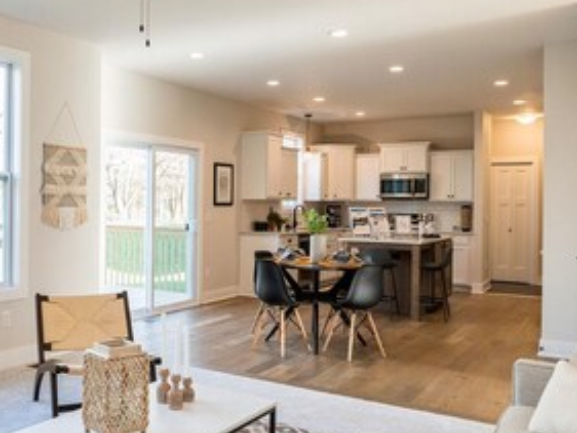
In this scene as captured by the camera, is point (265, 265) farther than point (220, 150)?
No

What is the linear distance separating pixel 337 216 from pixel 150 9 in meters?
6.67

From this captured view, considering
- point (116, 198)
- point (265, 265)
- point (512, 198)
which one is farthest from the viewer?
point (512, 198)

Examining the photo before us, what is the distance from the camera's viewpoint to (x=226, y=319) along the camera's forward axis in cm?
667

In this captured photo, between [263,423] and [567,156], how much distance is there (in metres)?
3.59

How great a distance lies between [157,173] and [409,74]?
2.99 m

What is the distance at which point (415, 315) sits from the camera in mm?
6915

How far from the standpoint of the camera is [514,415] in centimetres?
263

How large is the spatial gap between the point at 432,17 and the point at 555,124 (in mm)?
1577

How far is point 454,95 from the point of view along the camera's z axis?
26.6 feet

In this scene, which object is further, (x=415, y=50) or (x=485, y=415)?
(x=415, y=50)

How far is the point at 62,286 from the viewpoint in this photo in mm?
4875

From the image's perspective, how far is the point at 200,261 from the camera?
749cm

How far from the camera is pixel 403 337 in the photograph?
19.8 feet

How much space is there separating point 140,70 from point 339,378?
3820 mm

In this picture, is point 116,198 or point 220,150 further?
point 220,150

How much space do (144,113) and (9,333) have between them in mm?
3021

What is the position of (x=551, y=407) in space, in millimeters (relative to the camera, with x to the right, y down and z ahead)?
(921, 691, 2391)

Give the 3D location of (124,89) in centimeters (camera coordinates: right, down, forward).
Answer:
(-177, -136, 621)

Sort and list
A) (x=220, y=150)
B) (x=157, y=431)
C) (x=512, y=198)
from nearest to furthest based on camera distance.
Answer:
(x=157, y=431) → (x=220, y=150) → (x=512, y=198)

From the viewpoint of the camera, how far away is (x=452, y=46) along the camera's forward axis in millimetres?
5623

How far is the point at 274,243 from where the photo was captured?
8372 mm

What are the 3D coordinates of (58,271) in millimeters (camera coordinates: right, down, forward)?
(-1951, 470, 4830)
